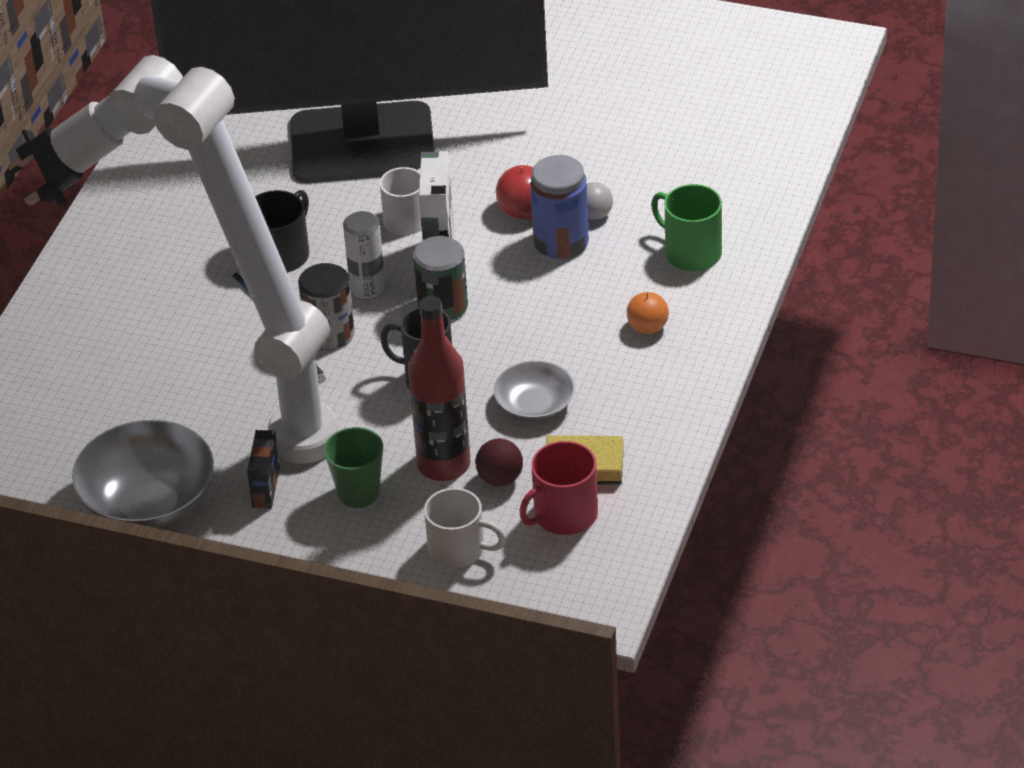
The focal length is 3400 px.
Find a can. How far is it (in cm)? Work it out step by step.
Position in the image: (330, 300)
Endpoints: (321, 263), (330, 348)
Apparent span = √((330 − 321)² + (348 − 263)²) = 85 px
Physical span ≈ 12.6 cm
Depth = focal length × physical span ÷ apparent span = 3400 × 12.6 ÷ 85 = 504.0 cm
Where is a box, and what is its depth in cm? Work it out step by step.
Position in the image: (263, 469)
Endpoints: (261, 507), (265, 430)
Apparent span = √((265 − 261)² + (507 − 430)²) = 77 px
Physical span ≈ 10.8 cm
Depth = focal length × physical span ÷ apparent span = 3400 × 10.8 ÷ 77 = 476.9 cm
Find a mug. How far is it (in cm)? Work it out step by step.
Position in the image: (401, 201)
Endpoints: (399, 168), (401, 234)
Apparent span = √((401 − 399)² + (234 − 168)²) = 66 px
Physical span ≈ 10.0 cm
Depth = focal length × physical span ÷ apparent span = 3400 × 10.0 ÷ 66 = 515.2 cm
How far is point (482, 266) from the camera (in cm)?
505.2
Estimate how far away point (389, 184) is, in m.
5.113
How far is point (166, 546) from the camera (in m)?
4.438
